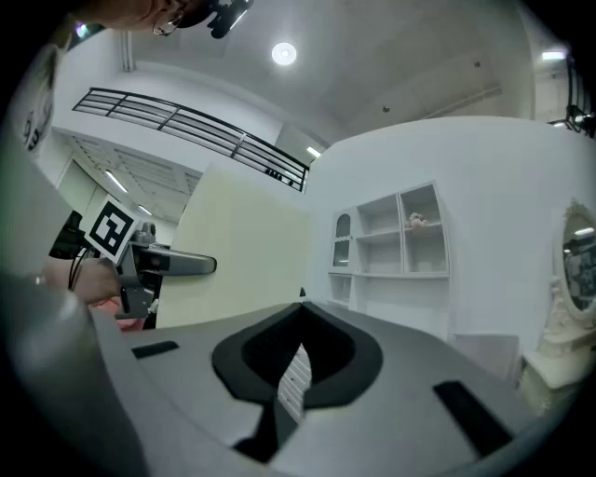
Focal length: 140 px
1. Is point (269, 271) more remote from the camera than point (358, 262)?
No.
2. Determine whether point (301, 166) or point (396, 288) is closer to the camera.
Point (396, 288).
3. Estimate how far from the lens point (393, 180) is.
118.8 cm.
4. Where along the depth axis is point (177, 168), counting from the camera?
174.5 cm.
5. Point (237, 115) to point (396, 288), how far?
399.1 cm.
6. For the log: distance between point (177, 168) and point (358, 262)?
291.2 cm.
